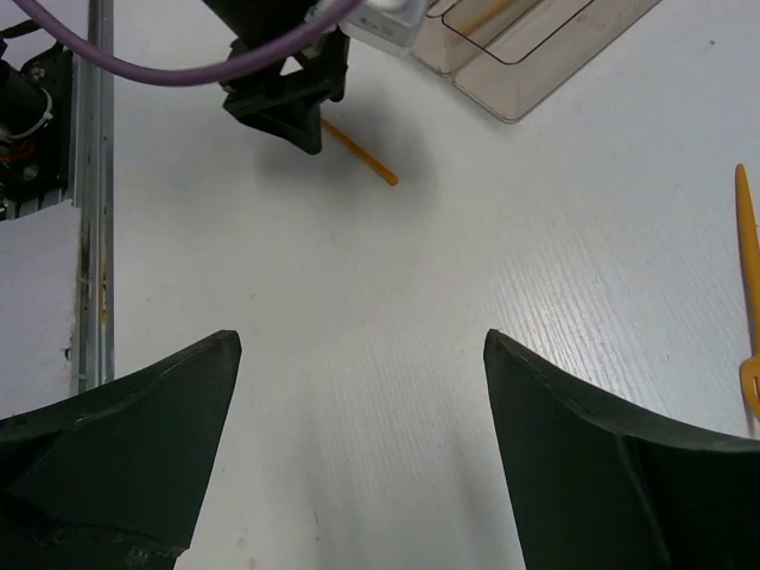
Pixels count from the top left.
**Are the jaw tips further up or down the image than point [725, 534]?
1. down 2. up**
2

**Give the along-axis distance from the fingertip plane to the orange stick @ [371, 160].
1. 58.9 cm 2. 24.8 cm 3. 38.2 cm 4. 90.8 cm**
2

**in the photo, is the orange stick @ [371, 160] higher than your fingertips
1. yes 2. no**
1

